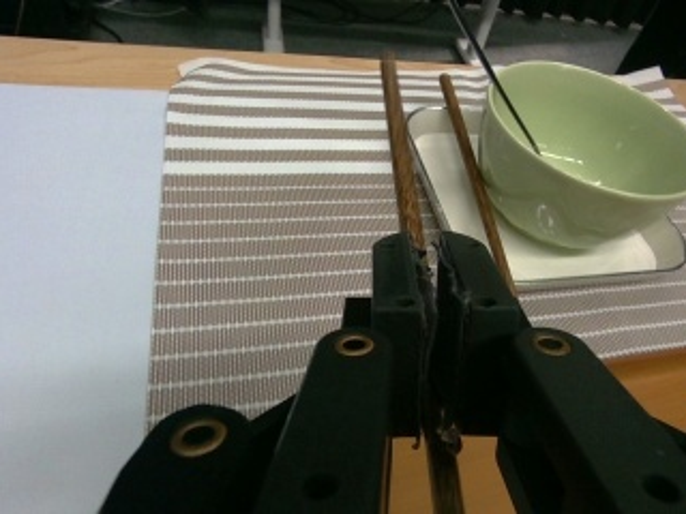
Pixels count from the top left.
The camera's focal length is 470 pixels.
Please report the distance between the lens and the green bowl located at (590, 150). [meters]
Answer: Looks like 0.286 m.
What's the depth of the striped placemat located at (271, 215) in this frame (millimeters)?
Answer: Close to 256 mm.
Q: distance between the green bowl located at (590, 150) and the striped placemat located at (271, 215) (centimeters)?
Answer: It's about 20.5 cm.
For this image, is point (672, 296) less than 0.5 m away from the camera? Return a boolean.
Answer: True
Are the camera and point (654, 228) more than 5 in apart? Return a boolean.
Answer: True
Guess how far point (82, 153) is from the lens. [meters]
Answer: The depth is 0.268 m.
